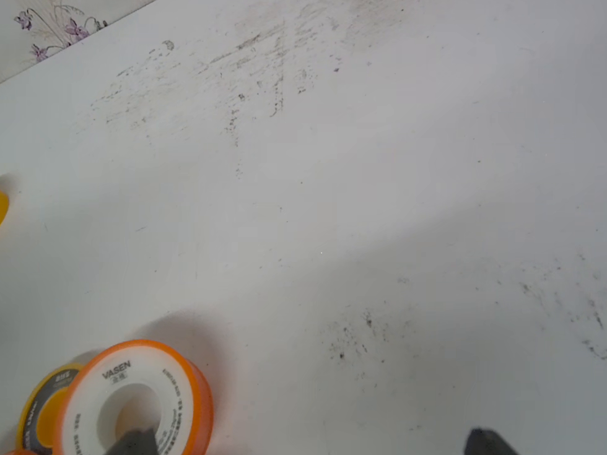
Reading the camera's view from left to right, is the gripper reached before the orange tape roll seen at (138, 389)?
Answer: no
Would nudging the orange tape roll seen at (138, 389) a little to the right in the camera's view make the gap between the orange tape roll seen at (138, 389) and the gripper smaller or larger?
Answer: smaller
